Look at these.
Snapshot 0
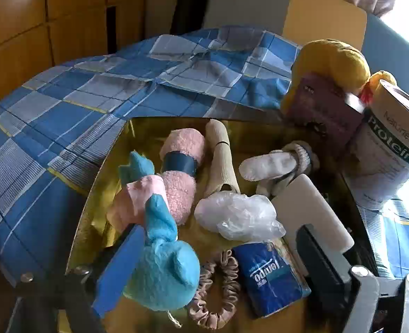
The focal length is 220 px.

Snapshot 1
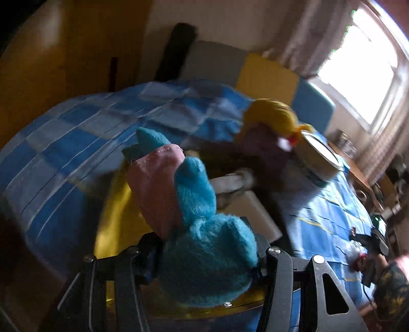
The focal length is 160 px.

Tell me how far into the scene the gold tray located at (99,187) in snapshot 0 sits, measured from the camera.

About 20.4 cm.

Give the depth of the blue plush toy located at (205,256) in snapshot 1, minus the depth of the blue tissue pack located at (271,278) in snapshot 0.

-9.1 cm.

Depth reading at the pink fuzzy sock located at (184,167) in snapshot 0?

About 23.6 cm.

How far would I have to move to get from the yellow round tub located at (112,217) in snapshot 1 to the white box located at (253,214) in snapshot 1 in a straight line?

About 20.8 cm.

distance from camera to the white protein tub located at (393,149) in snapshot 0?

About 18.8 cm.

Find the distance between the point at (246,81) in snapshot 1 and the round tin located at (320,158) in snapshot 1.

About 81.4 cm.

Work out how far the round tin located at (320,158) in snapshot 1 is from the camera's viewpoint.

About 23.1 cm.

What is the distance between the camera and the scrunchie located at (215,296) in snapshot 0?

About 17.3 cm.

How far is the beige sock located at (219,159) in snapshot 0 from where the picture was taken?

About 23.7 cm.

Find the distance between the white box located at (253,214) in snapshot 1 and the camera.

About 23.1 cm.

